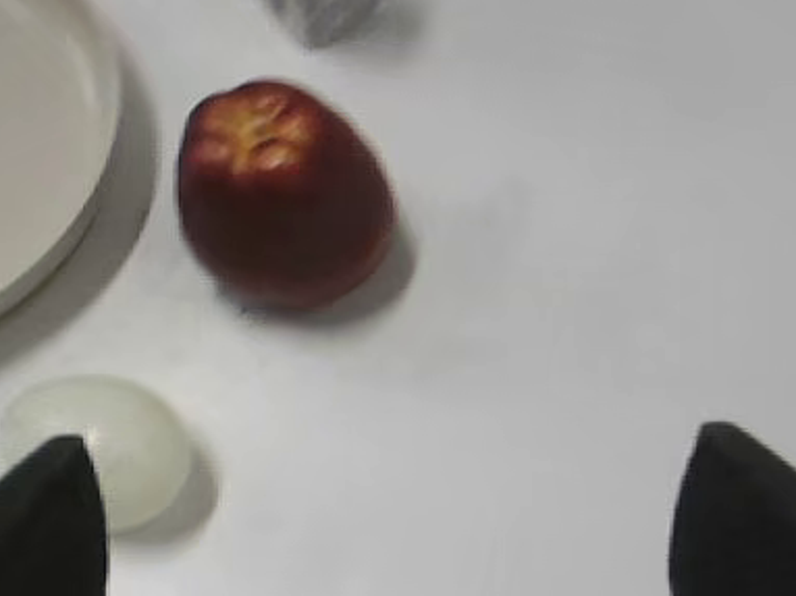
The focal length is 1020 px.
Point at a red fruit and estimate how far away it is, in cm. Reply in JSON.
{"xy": [285, 204], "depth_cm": 27.5}
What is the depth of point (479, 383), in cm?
30.5
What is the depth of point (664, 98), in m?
0.34
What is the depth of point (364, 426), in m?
0.30
